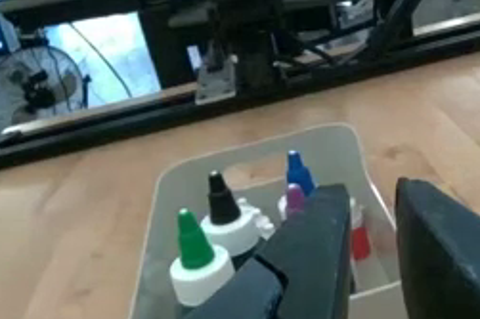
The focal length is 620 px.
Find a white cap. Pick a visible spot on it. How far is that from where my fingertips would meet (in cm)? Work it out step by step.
Where the fingertips would meet: pixel (366, 197), depth ≈ 11.0 cm
White cap: pixel (196, 283), depth ≈ 27.1 cm
Ahead = object depth - fingertip depth = 27.1 - 11.0 = 16.1 cm
Right of the fingertips ≈ -6.0 cm
Down from the fingertips ≈ 6.6 cm
Straight-line distance = √(ahead² + right² + down²) = √(16.1² + (-6.0)² + 6.6²) = 18.4 cm
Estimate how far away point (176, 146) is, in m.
0.70
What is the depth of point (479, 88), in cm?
66.5
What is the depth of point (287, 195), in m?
0.27
